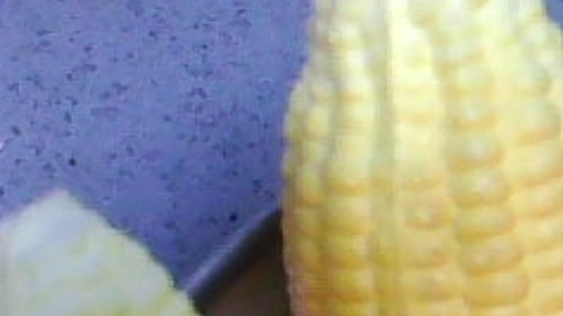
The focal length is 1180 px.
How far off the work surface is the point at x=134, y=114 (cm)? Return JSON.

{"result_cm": 0.0}

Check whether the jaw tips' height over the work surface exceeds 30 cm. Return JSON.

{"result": false}

